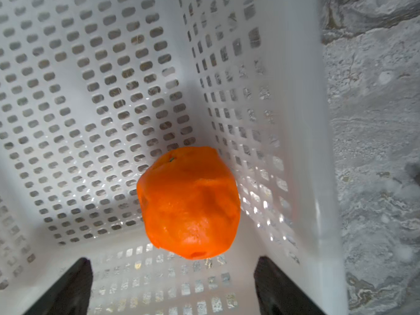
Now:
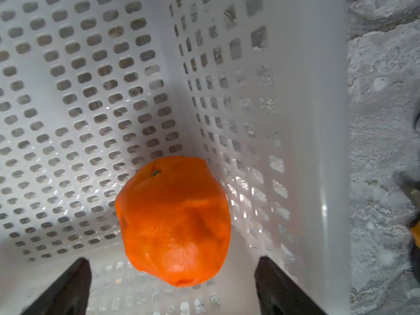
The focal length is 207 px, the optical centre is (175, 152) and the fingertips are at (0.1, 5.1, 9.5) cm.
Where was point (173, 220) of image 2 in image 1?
[187, 196]
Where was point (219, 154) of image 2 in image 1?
[228, 142]
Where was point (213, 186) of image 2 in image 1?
[223, 168]
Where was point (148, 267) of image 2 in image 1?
[166, 240]
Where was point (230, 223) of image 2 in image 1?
[239, 205]
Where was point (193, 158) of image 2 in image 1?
[205, 147]
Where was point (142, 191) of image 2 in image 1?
[160, 173]
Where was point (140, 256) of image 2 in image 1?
[159, 230]
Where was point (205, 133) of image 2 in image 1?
[216, 125]
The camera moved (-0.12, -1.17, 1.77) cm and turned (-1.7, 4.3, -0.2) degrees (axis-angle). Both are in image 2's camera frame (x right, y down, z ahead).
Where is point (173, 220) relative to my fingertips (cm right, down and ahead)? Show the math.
In image 1: (187, 196)
Lens distortion: small
Without the rotation = (187, 196) rotated by (1.7, -4.3, 0.2) degrees = (171, 190)
Disparity in y = 190 - 220 = -30 px
Pixels from centre = 190 - 152 = 38 px
Depth = (focal length * move down - pixels from centre * move ahead) / disparity = (207 * (-1.17) - 38 * 1.77) / (-30) = (-242.19 - 67.26) / (-30) = -309.45 / (-30) = 10.3 cm
Right of the camera ≈ -0.1 cm
Down from the camera ≈ 3.1 cm
Offset = (right, down, depth) - fingertips = (-0.1, 3.1, 10.3) - (0.1, 5.1, 9.5) = (-0.2, -2.0, 0.8) cm
Between the fingers? no
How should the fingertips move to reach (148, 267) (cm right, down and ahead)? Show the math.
In image 1: (166, 240)
Lens distortion: small
Without the rotation = (166, 240) rotated by (1.7, -4.3, 0.2) degrees = (150, 233)
Disparity in y = 233 - 267 = -34 px
Pixels from centre = 233 - 152 = 81 px
Depth = (focal length * move down - pixels from centre * move ahead) / disparity = (207 * (-1.17) - 81 * 1.77) / (-34) = (-242.19 - 143.37) / (-34) = -385.56 / (-34) = 11.3 cm
Right of the camera ≈ -1.5 cm
Down from the camera ≈ 5.8 cm
Offset = (right, down, depth) - fingertips = (-1.5, 5.8, 11.3) - (0.1, 5.1, 9.5) = (-1.6, 0.7, 1.8) cm
Between the fingers? maybe
